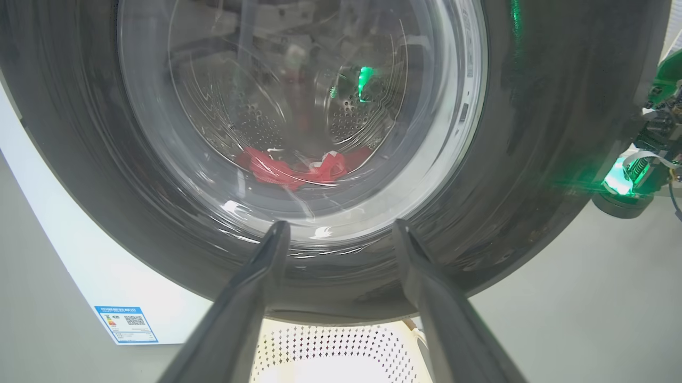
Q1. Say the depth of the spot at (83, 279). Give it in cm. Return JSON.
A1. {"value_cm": 35.3}

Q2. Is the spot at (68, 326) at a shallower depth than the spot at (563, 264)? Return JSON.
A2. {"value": true}

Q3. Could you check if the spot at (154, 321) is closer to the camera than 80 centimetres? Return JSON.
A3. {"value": true}

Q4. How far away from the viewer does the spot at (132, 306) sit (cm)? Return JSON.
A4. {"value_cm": 39.6}

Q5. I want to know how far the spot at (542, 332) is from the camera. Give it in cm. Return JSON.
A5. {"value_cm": 63.0}

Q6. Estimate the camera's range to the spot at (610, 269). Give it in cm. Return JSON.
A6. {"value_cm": 88.5}

